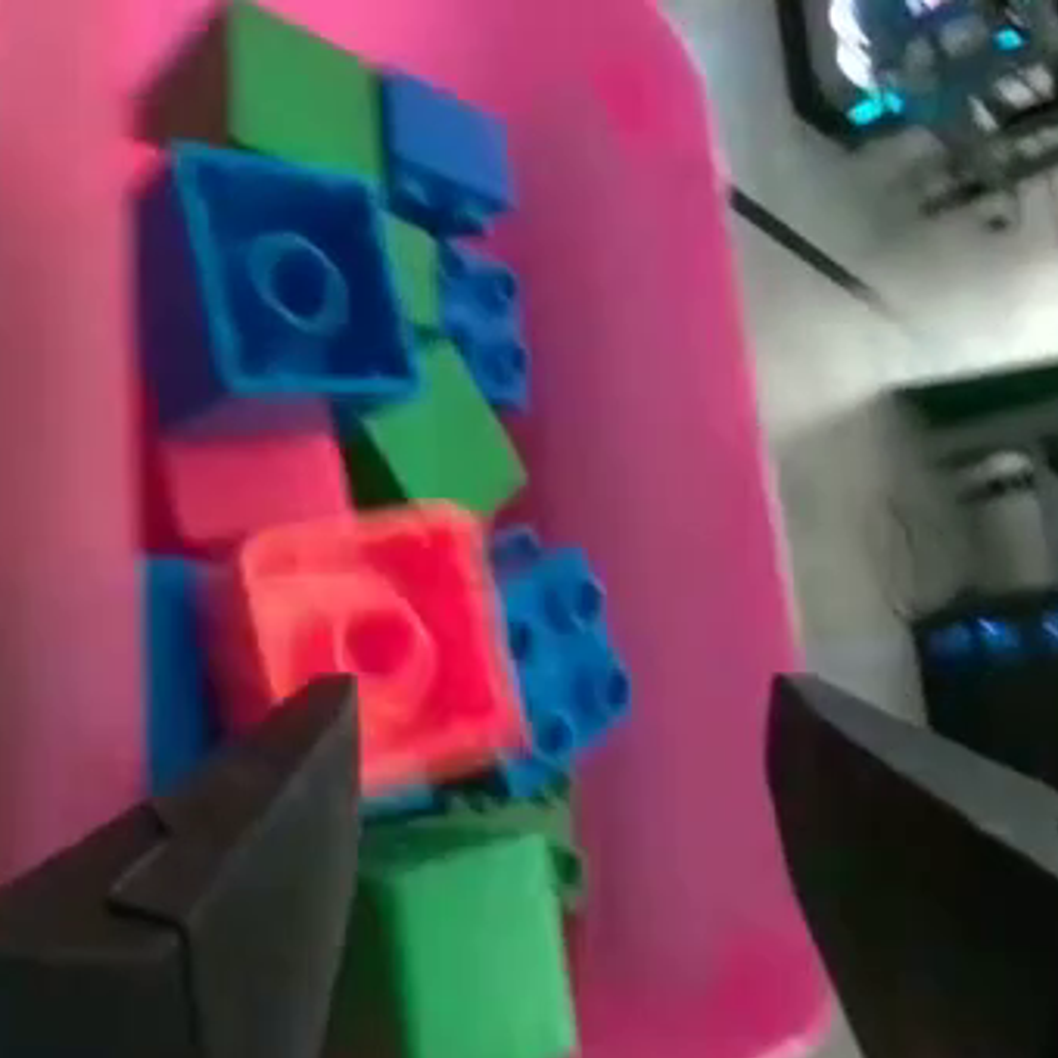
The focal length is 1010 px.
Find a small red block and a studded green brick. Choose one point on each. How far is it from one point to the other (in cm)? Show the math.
Small red block: pixel (350, 592), depth ~ 14.5 cm
Studded green brick: pixel (266, 91), depth ~ 16.4 cm
Gap across the image ~ 8.2 cm
Depth gap = 16.4 - 14.5 = 1.9 cm
Distance = sqrt(gap across the image**2 + depth gap**2) = sqrt(8.2**2 + 1.9**2) = 8.4 cm
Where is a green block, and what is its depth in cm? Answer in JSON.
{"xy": [452, 1006], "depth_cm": 12.5}
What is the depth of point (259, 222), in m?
0.136
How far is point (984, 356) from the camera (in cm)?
331.9
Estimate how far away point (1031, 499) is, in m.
2.857
